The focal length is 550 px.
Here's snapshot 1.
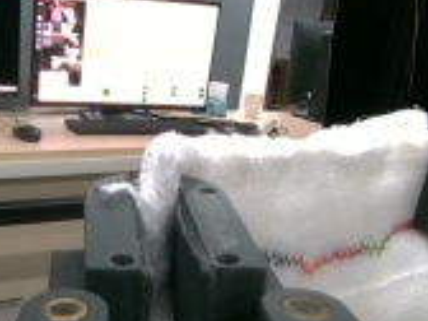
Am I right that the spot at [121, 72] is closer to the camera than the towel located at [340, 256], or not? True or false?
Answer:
False.
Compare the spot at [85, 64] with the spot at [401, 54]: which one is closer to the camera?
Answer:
spot at [401, 54]
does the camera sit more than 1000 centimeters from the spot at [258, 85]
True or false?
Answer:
False.
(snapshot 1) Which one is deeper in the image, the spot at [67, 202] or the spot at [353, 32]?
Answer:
spot at [353, 32]
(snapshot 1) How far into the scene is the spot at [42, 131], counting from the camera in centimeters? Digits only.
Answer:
154
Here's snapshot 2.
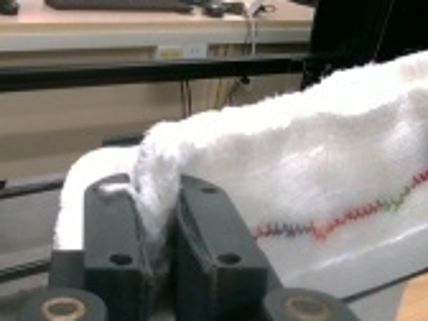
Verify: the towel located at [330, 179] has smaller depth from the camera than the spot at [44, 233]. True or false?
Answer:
True.
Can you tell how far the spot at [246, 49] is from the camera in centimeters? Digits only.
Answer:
173
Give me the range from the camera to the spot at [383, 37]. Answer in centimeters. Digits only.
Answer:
151
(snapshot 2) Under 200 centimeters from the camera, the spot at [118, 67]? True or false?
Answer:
True.
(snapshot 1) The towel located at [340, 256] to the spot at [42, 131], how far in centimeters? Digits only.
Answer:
148
